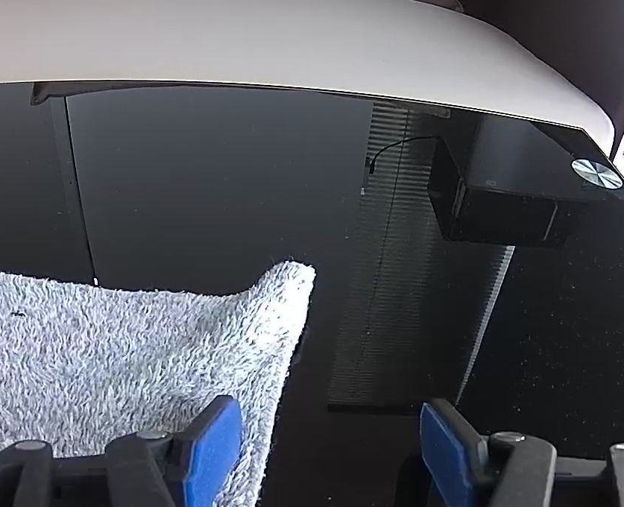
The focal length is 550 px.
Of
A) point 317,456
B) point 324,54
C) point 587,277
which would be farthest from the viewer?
point 324,54

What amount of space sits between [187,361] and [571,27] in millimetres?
844

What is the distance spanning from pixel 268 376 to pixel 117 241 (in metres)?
0.11

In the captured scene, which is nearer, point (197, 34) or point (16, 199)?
point (16, 199)

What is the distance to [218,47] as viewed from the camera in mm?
688

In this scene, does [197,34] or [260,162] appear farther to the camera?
[197,34]

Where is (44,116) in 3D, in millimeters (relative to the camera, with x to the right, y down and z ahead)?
(-189, -98, 353)

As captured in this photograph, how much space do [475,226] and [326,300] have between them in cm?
10.5

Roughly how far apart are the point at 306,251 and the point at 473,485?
0.18m

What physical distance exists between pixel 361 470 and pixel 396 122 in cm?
27.3

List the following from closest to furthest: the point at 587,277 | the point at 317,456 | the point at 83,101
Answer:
1. the point at 317,456
2. the point at 587,277
3. the point at 83,101

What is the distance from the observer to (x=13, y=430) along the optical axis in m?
0.16

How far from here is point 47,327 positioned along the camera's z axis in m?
0.20

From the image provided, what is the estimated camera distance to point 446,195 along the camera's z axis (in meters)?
0.31

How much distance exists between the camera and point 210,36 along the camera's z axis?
28.47 inches

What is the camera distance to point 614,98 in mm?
661

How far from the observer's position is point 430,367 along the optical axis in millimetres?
206

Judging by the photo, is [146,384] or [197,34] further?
[197,34]

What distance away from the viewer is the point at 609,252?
0.930ft

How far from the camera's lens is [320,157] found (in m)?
0.33

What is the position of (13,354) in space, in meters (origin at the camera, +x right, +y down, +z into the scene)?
(-0.112, 0.036, 0.184)

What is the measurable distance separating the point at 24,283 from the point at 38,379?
54 mm

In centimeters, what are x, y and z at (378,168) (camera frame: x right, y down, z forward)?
(3.9, -5.1, 32.7)
